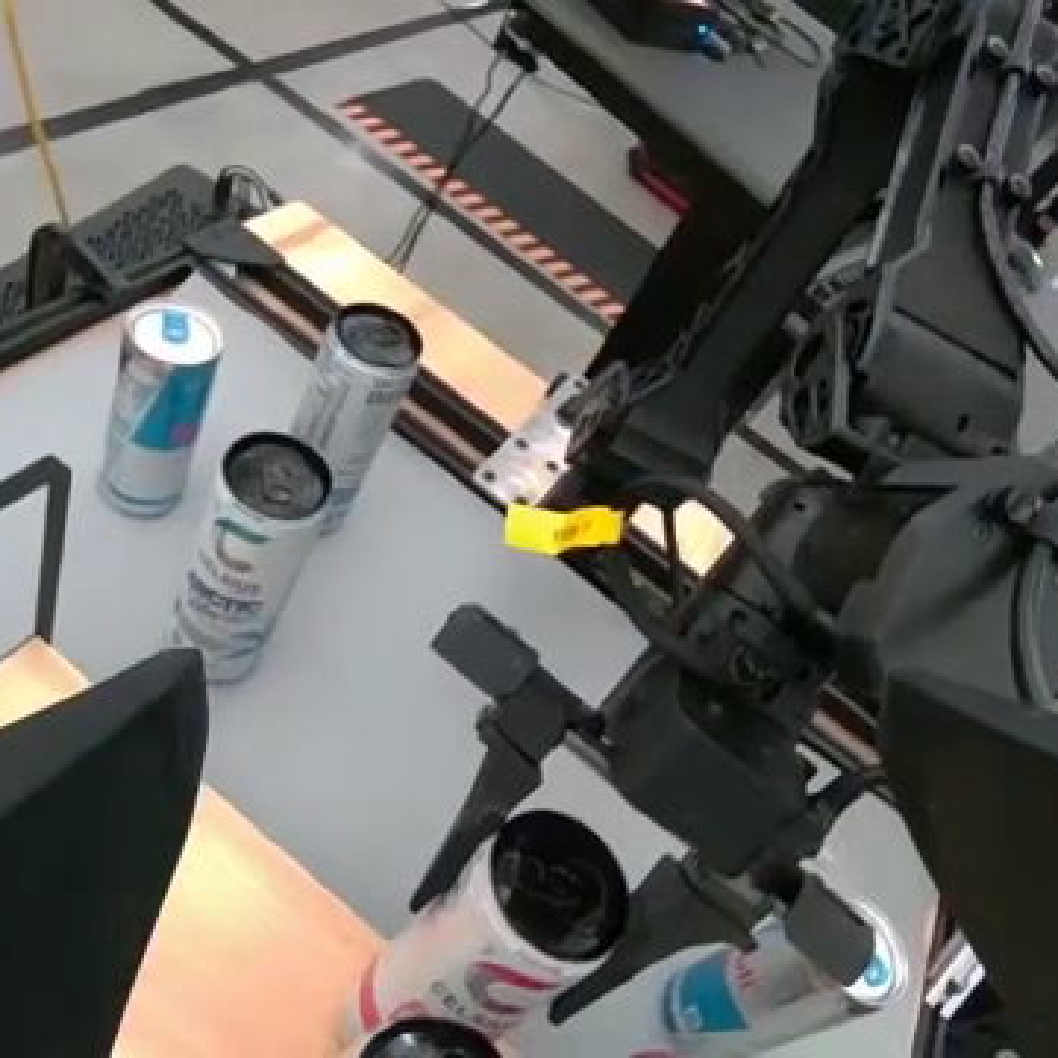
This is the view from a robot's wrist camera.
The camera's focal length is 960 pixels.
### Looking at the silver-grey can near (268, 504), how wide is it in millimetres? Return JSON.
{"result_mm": 50}

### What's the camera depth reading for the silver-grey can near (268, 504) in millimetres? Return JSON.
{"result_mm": 447}

